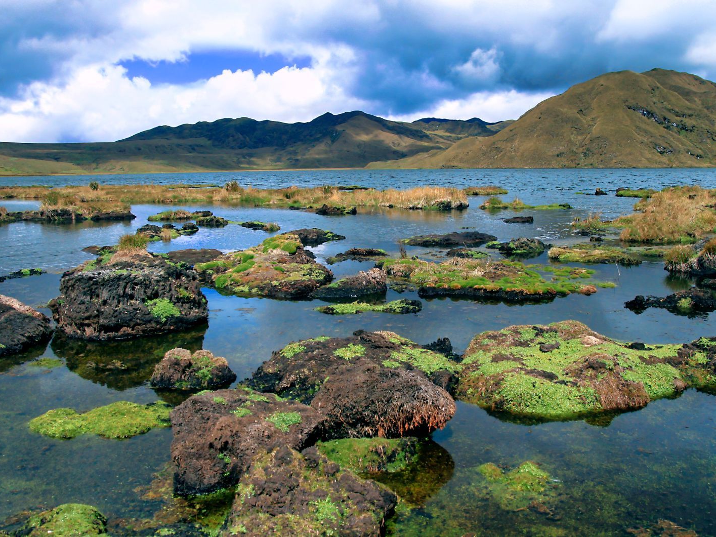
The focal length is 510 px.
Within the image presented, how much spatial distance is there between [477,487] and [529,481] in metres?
0.76

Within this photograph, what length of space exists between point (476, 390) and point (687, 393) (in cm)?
424

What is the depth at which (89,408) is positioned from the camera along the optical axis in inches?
391

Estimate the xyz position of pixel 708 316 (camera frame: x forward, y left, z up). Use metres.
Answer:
(15.04, -10.54, -1.45)

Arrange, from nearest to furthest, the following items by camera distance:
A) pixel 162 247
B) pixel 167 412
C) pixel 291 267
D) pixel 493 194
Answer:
pixel 167 412 → pixel 291 267 → pixel 162 247 → pixel 493 194

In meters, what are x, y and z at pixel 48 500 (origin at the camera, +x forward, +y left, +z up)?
(7.08, 4.26, -3.19)

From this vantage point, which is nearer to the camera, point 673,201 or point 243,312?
point 243,312

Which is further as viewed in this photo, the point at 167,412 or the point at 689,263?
the point at 689,263

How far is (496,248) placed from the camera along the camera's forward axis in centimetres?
2675

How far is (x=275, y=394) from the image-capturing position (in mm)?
9898

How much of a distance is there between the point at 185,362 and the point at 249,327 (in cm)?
393

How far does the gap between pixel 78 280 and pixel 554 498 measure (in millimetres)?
13410

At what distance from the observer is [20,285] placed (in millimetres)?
19967

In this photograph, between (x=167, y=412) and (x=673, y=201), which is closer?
(x=167, y=412)

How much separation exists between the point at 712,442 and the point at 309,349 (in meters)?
7.50

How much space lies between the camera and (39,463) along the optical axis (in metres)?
7.99

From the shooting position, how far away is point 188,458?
24.3ft

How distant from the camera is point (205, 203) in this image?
59.1 m

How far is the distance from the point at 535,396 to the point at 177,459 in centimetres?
635

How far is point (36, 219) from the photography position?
42792 mm

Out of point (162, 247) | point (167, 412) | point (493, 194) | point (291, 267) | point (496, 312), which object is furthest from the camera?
point (493, 194)

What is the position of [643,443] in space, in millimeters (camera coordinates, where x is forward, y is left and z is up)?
(8272, -4714, -2891)

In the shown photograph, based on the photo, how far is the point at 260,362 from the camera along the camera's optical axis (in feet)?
39.4
